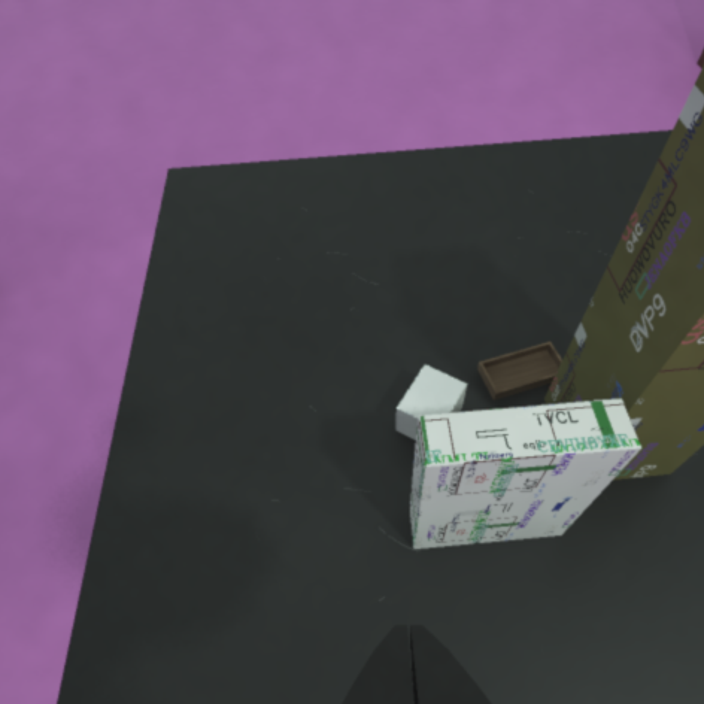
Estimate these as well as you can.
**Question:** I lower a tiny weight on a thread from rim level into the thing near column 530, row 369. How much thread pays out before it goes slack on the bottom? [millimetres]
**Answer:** 8 millimeters.

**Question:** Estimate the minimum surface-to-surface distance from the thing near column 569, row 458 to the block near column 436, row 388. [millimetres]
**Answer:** 42 millimeters.

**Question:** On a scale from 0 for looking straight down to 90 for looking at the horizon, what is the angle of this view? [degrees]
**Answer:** 36 deg.

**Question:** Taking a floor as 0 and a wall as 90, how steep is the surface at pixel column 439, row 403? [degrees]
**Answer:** 0 deg.

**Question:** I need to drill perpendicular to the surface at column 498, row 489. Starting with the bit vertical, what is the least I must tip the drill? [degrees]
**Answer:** 90 deg.

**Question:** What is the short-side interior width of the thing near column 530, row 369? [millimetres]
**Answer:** 27 millimeters.

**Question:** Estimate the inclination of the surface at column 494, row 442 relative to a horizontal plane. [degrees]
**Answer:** 0 deg.

